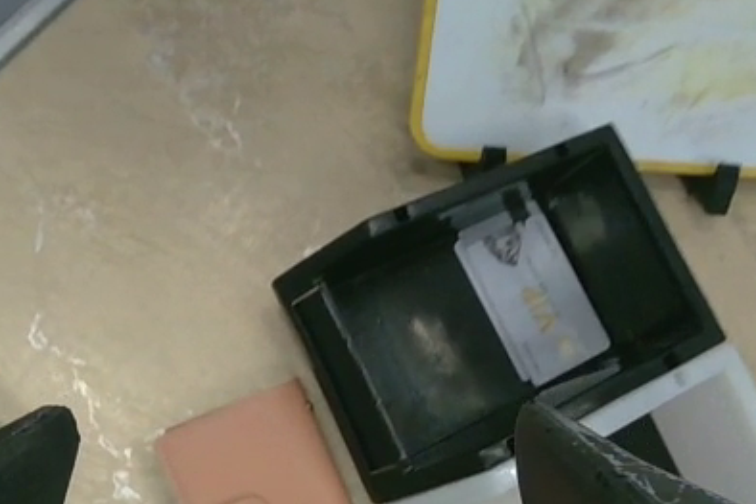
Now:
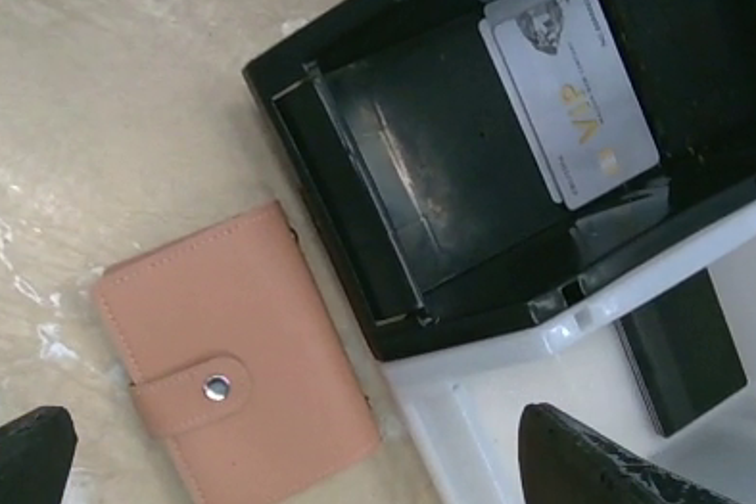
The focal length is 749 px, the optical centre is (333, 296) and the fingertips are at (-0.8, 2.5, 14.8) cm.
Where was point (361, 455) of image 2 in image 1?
out of view
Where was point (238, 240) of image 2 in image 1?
[266, 408]
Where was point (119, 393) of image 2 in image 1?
out of view
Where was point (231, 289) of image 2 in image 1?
[259, 445]
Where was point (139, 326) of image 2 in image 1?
[188, 472]
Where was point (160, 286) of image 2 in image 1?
[205, 442]
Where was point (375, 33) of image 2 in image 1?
[367, 255]
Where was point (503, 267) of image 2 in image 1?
[477, 430]
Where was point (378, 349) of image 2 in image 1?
[374, 495]
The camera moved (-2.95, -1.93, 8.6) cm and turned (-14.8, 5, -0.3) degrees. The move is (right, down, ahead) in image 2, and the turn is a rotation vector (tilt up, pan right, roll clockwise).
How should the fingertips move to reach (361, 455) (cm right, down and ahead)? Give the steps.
Match in image 1: out of view, so can't triangulate
Estimated depth ≈ 28.9 cm
Right of the camera = (x − centre x) × depth ÷ focal length = (361 − 333) × 28.9 ÷ 749 = 1.1 cm
Down from the camera = (y − centre y) × depth ÷ focal length = (455 − 296) × 28.9 ÷ 749 = 6.1 cm
Offset = (right, down, depth) − fingertips = (1.1, 6.1, 28.9) − (-0.8, 2.5, 14.8) = (1.9, 3.6, 14.1) cm
Between the fingers? no
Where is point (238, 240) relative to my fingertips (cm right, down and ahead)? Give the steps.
Match in image 1: (266, 408)
Lens distortion: small
Without the rotation = (266, 408) rotated by (14.8, -5, 0.3) degrees = (199, 213)
Disparity in x = 199 − 238 = -39 px
Pixels from centre = 199 − 333 = -134 px
Depth = (focal length × move right − pixels from centre × move ahead) ÷ disparity = (749 × (-2.95) − (-134) × 8.6) ÷ (-39) = (-2209.55 − (-1152.4)) ÷ (-39) = -1057.15 ÷ (-39) = 27.1 cm
Right of the camera = (x − centre x) × depth ÷ focal length = (238 − 333) × 27.1 ÷ 749 = -3.4 cm
Down from the camera = (y − centre y) × depth ÷ focal length = (240 − 296) × 27.1 ÷ 749 = -2.0 cm
Offset = (right, down, depth) − fingertips = (-3.4, -2.0, 27.1) − (-0.8, 2.5, 14.8) = (-2.6, -4.5, 12.3) cm
Between the fingers? no
